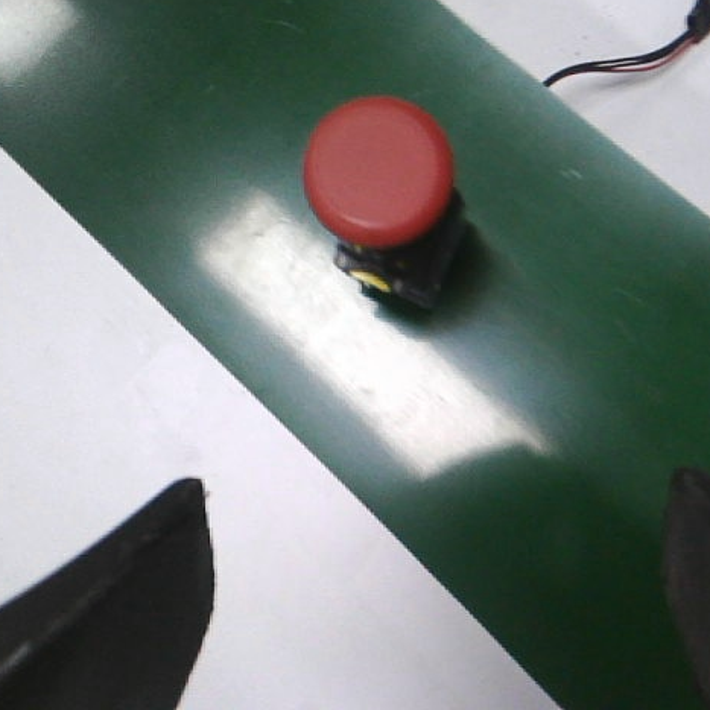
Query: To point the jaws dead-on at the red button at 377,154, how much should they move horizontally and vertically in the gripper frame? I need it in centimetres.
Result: Move 1.8 cm left and 4.5 cm up.
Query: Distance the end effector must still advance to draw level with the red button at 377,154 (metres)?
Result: Estimated 0.095 m.
